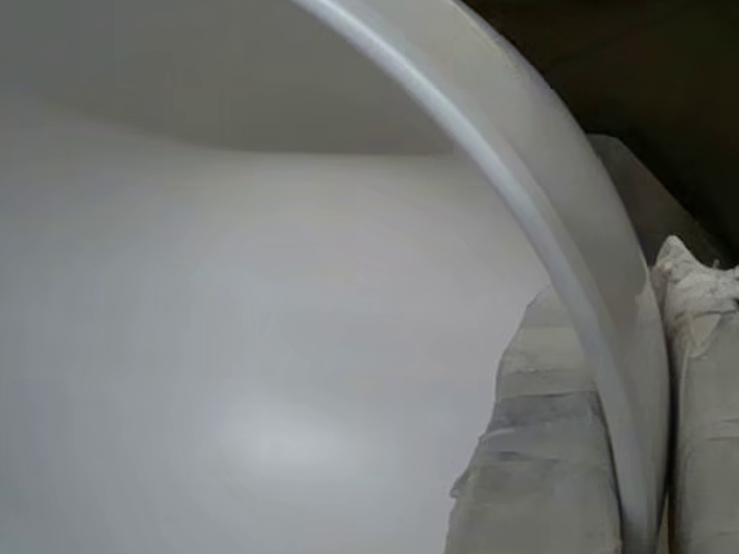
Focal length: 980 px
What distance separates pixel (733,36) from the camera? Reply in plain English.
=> Its depth is about 88.6 centimeters.
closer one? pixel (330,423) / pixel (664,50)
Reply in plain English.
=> Should be pixel (330,423).
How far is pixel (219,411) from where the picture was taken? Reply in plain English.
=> It's about 20.5 centimeters away.
